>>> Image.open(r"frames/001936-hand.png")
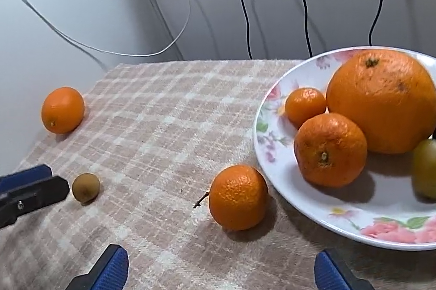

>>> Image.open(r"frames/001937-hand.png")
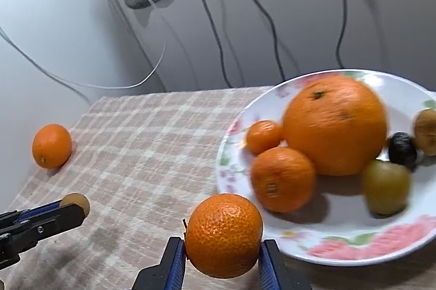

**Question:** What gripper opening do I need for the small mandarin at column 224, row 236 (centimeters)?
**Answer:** 3.2

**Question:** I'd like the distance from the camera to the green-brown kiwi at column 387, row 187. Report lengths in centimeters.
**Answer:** 13.4

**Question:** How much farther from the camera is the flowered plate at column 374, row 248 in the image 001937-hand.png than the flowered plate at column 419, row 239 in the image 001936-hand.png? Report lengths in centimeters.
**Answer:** 2.5

